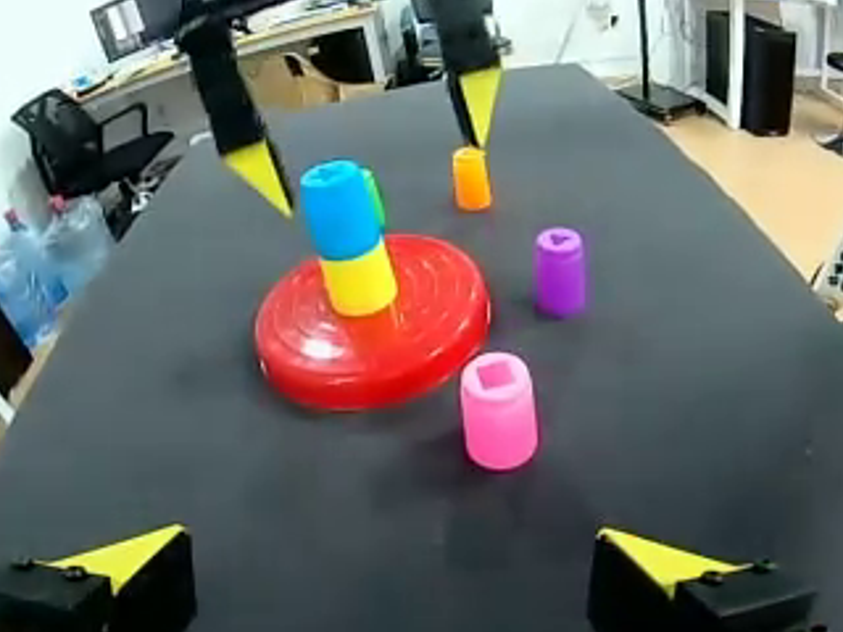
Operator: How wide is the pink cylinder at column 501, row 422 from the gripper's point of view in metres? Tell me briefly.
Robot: That'd be about 0.036 meters.
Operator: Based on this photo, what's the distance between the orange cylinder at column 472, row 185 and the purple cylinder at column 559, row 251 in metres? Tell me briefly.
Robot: About 0.175 meters apart.
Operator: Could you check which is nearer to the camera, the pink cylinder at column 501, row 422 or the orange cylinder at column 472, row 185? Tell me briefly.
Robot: The pink cylinder, I think.
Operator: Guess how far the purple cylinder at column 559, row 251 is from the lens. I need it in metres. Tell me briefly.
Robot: 0.348 meters from the camera.
